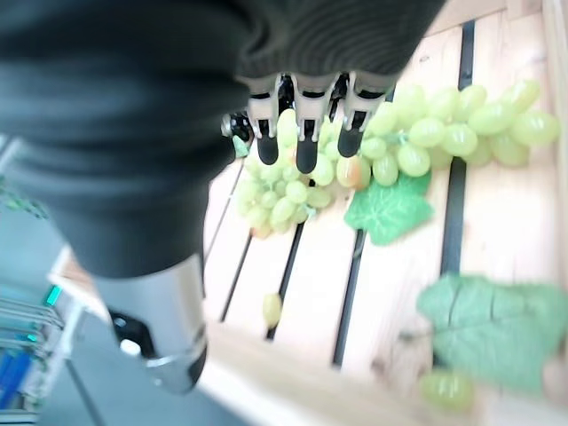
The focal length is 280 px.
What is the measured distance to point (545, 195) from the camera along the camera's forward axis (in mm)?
178

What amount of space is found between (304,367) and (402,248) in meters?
0.119

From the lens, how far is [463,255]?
0.194m

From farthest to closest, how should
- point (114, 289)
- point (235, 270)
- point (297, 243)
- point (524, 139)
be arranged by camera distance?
point (235, 270), point (297, 243), point (524, 139), point (114, 289)

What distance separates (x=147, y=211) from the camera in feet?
0.186

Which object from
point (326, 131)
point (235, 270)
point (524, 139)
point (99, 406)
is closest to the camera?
point (524, 139)

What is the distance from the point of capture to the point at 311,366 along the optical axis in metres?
0.217

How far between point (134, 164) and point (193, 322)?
0.165 ft

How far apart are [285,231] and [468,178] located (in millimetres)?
165

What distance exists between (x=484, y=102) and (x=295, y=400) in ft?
0.742

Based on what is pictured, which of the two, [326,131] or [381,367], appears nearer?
[381,367]

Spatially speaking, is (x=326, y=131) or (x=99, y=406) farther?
(x=99, y=406)

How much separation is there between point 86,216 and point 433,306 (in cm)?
21.0

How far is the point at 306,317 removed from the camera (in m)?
0.248

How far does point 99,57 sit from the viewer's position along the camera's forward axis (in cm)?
4.0

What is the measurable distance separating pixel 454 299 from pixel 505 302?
2.7 cm

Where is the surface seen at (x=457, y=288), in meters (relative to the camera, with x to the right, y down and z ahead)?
(0.125, 0.042, 0.188)

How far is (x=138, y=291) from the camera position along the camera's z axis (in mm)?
69

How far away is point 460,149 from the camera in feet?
0.613

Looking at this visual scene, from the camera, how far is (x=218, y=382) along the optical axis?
0.156 metres

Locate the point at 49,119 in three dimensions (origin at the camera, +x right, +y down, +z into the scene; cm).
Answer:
(-3.5, -1.7, 4.4)

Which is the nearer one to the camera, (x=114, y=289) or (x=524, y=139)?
(x=114, y=289)

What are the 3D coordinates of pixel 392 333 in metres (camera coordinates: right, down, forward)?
(0.088, 0.077, 0.203)
